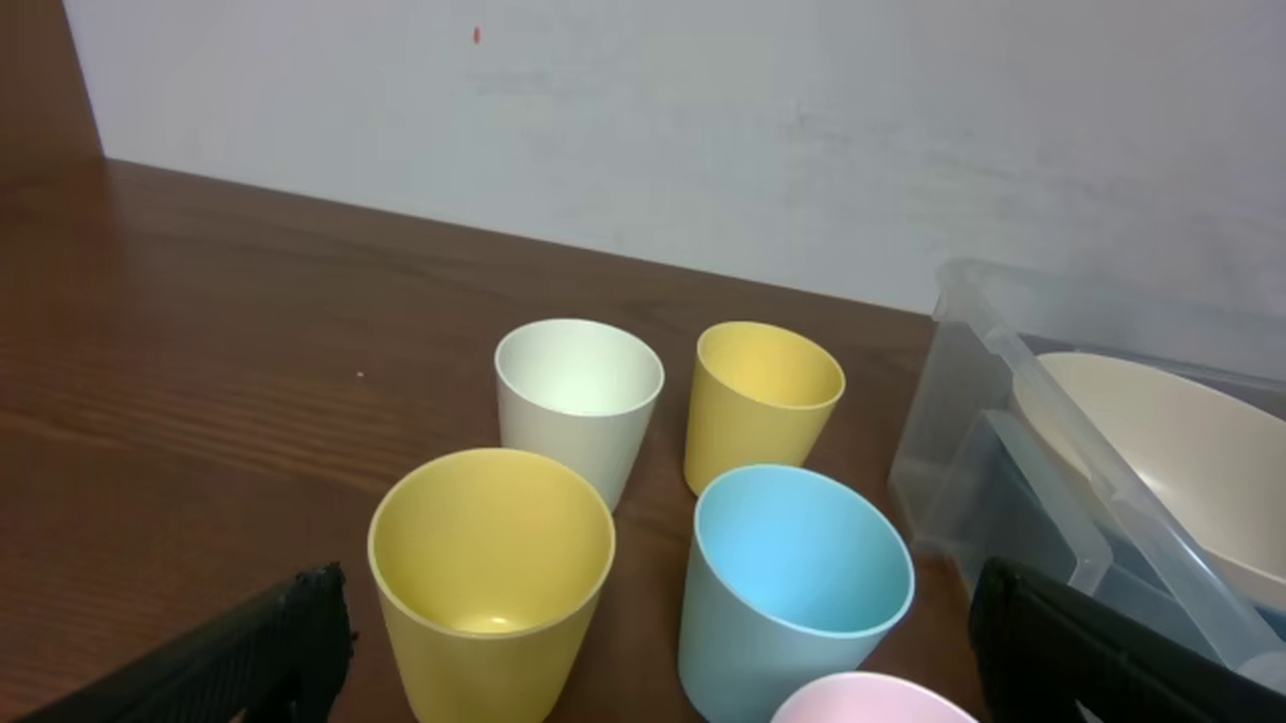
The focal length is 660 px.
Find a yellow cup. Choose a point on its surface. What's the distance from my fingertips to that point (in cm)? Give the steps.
Where the fingertips would meet: pixel (640, 593), depth ≈ 9.5 cm
Yellow cup: pixel (770, 378), depth ≈ 36.5 cm
Ahead = object depth − fingertip depth = 36.5 − 9.5 = 27.0 cm
Right of the fingertips ≈ 7.0 cm
Down from the fingertips ≈ -2.5 cm
Total distance = √(ahead² + right² + down²) = √(27.0² + 7.0² + (-2.5)²) = 28.0 cm
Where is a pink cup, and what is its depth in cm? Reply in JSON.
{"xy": [854, 691], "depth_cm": 18.5}
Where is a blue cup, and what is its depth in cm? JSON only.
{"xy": [800, 573], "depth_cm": 27.0}
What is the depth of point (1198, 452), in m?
0.35
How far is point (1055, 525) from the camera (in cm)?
23.6
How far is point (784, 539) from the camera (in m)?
0.27
